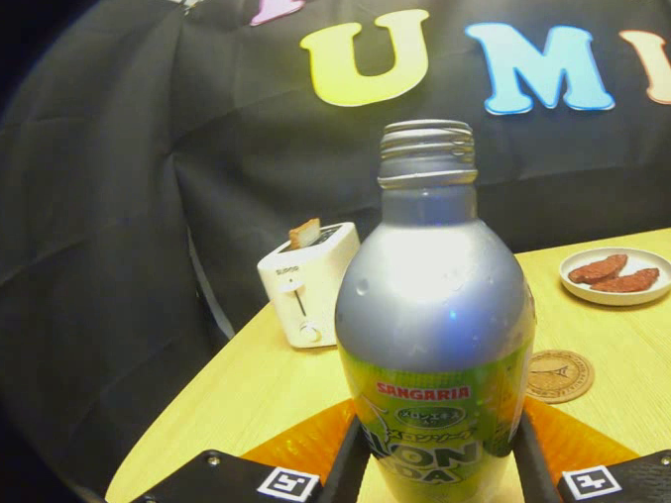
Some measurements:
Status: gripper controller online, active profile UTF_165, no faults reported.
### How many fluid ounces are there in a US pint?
16 fluid ounces

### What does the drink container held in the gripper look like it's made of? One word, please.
Metal

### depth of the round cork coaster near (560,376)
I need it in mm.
It's 249 millimetres away.

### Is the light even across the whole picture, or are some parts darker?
The light is uneven, with the left side much darker than the tabletop.

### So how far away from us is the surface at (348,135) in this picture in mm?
That's 696 millimetres.

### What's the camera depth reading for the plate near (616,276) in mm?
The camera is 370 millimetres from the plate near (616,276).

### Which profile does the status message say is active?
UTF_165

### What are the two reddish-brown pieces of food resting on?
They are resting on a small white plate on the table.

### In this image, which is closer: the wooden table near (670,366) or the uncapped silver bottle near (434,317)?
Closer: the uncapped silver bottle

